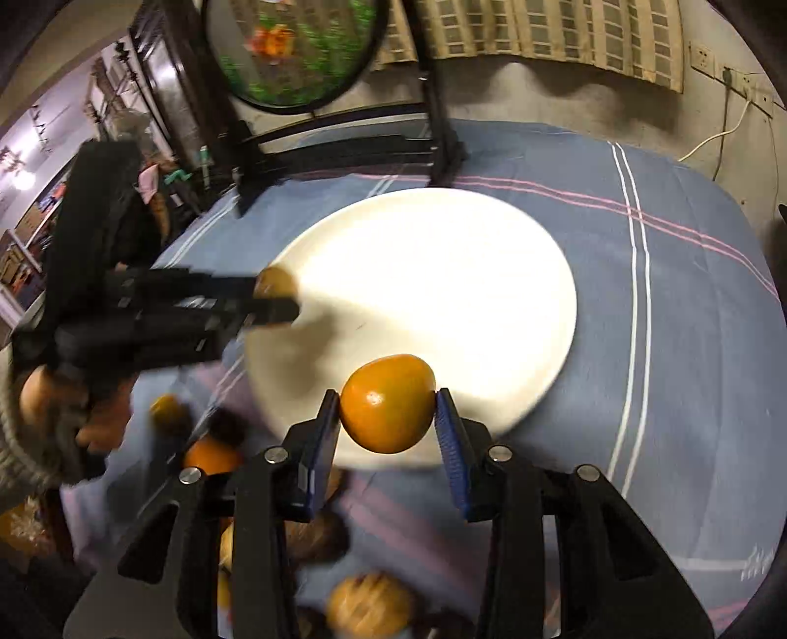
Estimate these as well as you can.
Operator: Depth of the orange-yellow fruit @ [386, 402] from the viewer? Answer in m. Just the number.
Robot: 0.104
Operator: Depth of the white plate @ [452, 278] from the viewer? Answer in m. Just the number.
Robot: 0.236
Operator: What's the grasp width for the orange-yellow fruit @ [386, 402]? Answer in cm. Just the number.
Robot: 3.6
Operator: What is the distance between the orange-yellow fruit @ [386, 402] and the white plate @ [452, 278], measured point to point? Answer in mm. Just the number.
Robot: 155
